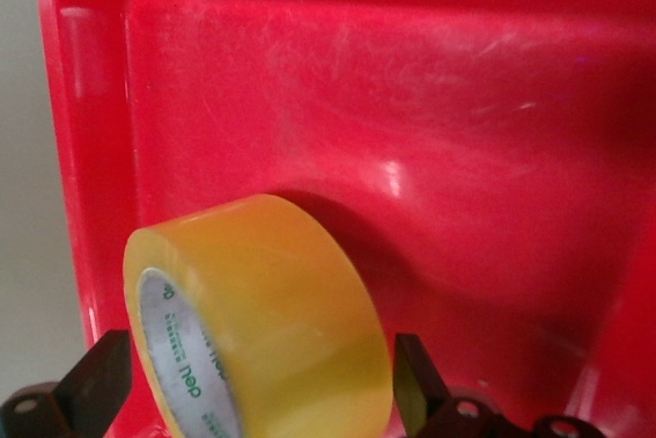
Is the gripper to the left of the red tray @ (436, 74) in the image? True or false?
True.

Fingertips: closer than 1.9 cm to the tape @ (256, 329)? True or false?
False.

